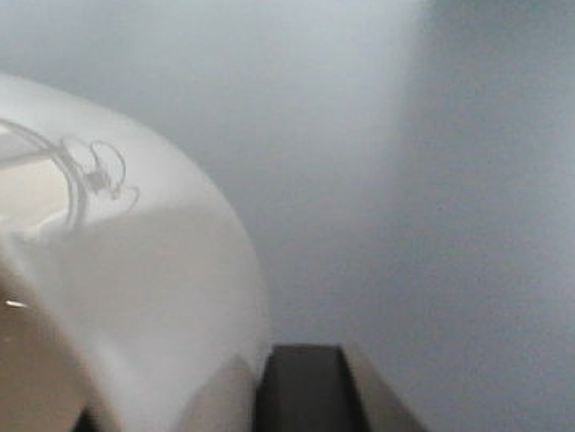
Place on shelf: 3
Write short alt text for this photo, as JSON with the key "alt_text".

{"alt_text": "Blurry close-up of a white, curved object with a thin line design, against a plain grey surface"}

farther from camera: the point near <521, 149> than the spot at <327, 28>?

no

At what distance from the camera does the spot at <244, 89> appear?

187 cm

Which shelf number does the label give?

Shelf 3

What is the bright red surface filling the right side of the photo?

It's a plain grey surface, not red.

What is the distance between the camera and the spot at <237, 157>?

170 cm

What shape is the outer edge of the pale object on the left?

Curved, like part of a circle

